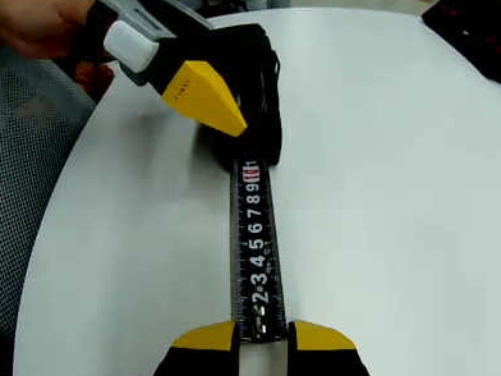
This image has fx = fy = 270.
Operator: The tape measure — how wide is it in reality?
Robot: 0.023 m
Operator: i need the depth for the tape measure
Robot: 0.116 m
